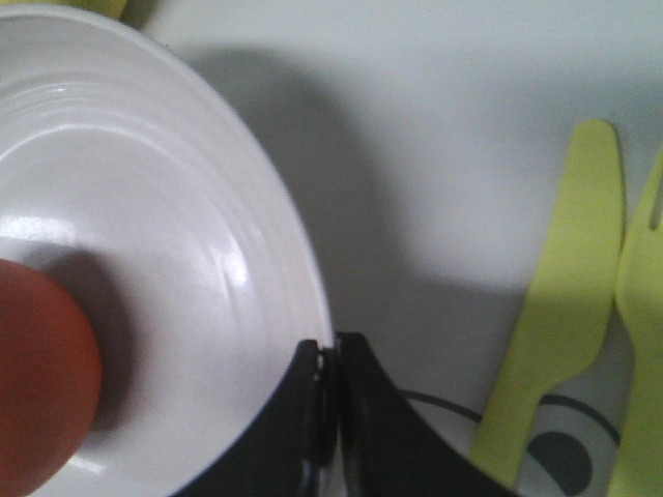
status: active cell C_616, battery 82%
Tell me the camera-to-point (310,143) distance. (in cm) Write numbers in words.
Nineteen centimetres.

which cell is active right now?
it's C_616

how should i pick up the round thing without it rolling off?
close the fingers slowly around its middle and lift straight up with a gentle grip.

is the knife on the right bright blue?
no, it's yellow-green

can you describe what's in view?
a white dish with a rounded reddish-orange object on it fills the left side. some yellow-green cutlery lies to the right on a pale surface with a bit of dark printed pattern. the dark gripper tips show at the bottom.

